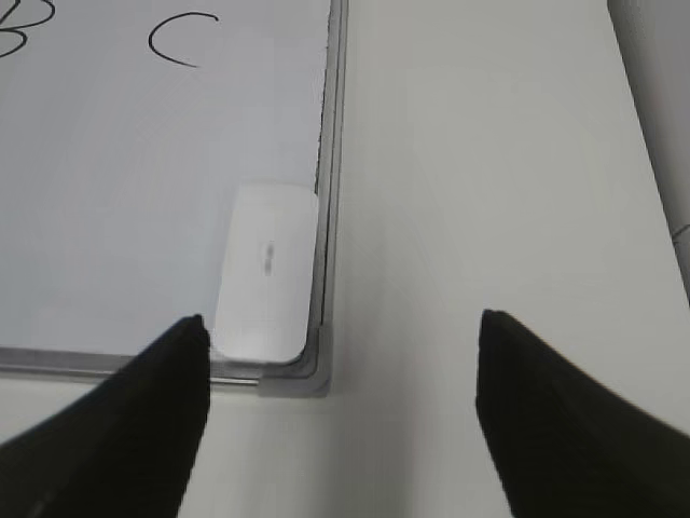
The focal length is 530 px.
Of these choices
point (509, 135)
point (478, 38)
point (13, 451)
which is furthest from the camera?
point (478, 38)

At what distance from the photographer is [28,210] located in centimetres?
39.9

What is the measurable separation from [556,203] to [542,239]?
4.0 cm

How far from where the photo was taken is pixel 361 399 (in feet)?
1.18

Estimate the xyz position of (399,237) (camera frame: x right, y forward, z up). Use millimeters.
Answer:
(42, 423, 1)

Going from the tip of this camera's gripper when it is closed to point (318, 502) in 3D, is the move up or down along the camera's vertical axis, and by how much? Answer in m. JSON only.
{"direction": "down", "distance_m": 0.137}

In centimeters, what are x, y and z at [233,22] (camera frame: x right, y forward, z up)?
(-11.0, 51.4, 21.0)

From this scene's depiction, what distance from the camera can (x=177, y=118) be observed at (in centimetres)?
45.3

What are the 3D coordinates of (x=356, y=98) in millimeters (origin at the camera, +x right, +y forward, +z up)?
(8, 490, 130)

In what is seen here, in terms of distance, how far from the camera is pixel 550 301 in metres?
0.41

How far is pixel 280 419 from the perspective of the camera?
35.0 cm

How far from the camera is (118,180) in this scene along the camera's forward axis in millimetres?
418

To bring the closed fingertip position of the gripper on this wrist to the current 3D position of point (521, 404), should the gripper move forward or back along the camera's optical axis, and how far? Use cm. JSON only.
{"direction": "back", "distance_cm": 2.4}

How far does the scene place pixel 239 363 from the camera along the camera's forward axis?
0.36m

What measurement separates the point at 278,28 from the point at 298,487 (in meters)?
0.40

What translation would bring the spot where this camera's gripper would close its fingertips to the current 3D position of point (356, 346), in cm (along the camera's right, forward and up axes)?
(0.7, 25.6, -5.1)

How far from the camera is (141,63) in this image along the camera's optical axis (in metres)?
0.48

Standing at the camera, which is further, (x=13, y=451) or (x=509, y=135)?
(x=509, y=135)

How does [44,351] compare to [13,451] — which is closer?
[13,451]

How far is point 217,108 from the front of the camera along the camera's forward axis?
0.46m

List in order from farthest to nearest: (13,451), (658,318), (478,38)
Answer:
(478,38)
(658,318)
(13,451)

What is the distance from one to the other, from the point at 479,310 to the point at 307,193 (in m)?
0.16

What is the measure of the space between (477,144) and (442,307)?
6.43 inches

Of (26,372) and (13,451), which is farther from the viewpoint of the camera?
(26,372)

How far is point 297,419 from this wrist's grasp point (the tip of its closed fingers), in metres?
0.25

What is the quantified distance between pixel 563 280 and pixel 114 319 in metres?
0.33

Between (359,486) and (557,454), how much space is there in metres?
0.28
